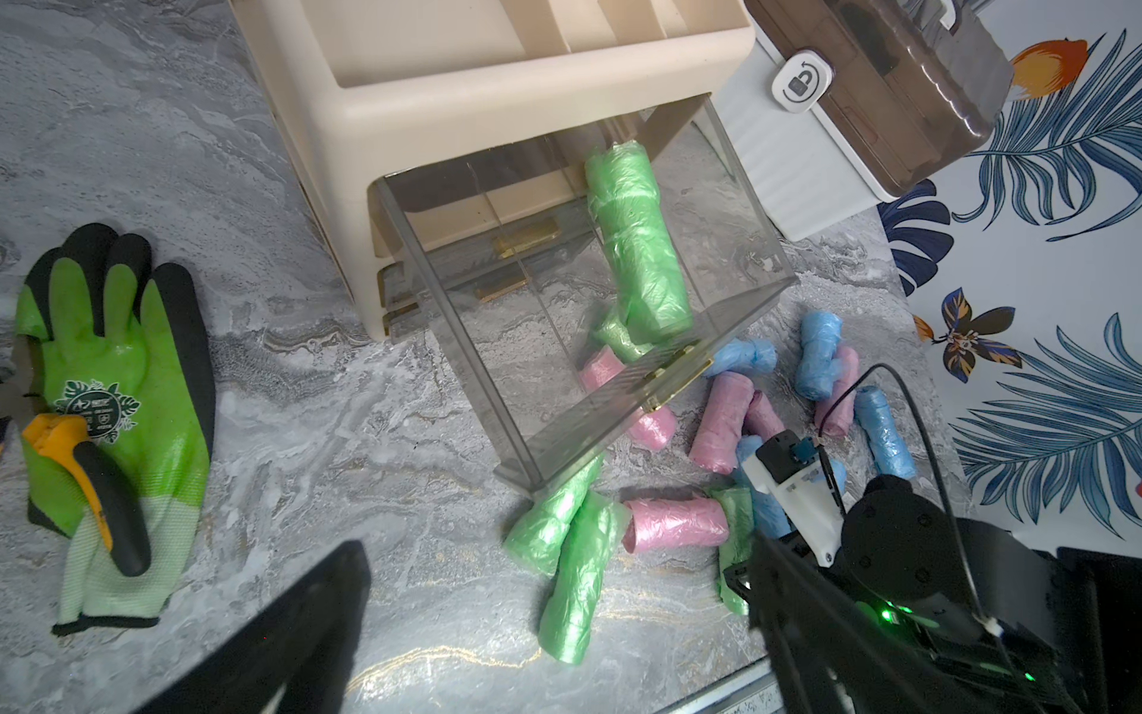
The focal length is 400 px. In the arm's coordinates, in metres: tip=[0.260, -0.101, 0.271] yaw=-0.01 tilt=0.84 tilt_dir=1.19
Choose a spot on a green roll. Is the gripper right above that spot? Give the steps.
Green roll: at (533, 544)
Spot straight below the gripper: (442, 496)
Gap right in the image ≈ 0.069 m
Gap up in the image ≈ -0.033 m
Image right, in the arm's axes = (cos(yaw), sin(yaw)) = (cos(-0.01), sin(-0.01)) = (1.000, -0.010)
Image up, in the arm's axes = (-sin(yaw), cos(yaw)) = (0.010, 1.000)
Move = gap right × image right + gap up × image up = 0.069 × (1.000, -0.010) + (-0.033) × (0.010, 1.000) = (0.069, -0.034) m
Goal = tip + move = (0.260, -0.101) + (0.069, -0.034) = (0.329, -0.135) m
Length of the move = √(0.069² + (-0.034)²) = 0.077 m
Lined up (within 0.02 m)? 0.077 ≥ 0.02, so no
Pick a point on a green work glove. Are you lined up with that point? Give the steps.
Green work glove: at (113, 321)
Spot straight below the gripper: (442, 496)
Gap right in the image ≈ -0.222 m
Gap up in the image ≈ 0.109 m
Image right, in the arm's axes = (cos(yaw), sin(yaw)) = (cos(-0.01), sin(-0.01)) = (1.000, -0.010)
Image up, in the arm's axes = (-sin(yaw), cos(yaw)) = (0.010, 1.000)
Move = gap right × image right + gap up × image up = -0.222 × (1.000, -0.010) + 0.109 × (0.010, 1.000) = (-0.221, 0.111) m
Goal = tip + move = (0.260, -0.101) + (-0.221, 0.111) = (0.039, 0.010) m
Length of the move = √((-0.221)² + 0.111²) = 0.247 m
Lined up (within 0.02 m)? 0.247 ≥ 0.02, so no
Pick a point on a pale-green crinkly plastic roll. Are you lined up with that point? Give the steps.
Pale-green crinkly plastic roll: at (656, 316)
Spot straight below the gripper: (442, 496)
Gap right in the image ≈ 0.086 m
Gap up in the image ≈ 0.096 m
Image right, in the arm's axes = (cos(yaw), sin(yaw)) = (cos(-0.01), sin(-0.01)) = (1.000, -0.010)
Image up, in the arm's axes = (-sin(yaw), cos(yaw)) = (0.010, 1.000)
Move = gap right × image right + gap up × image up = 0.086 × (1.000, -0.010) + 0.096 × (0.010, 1.000) = (0.087, 0.095) m
Goal = tip + move = (0.260, -0.101) + (0.087, 0.095) = (0.347, -0.006) m
Length of the move = √(0.087² + 0.095²) = 0.129 m
Lined up (within 0.02 m)? 0.129 ≥ 0.02, so no
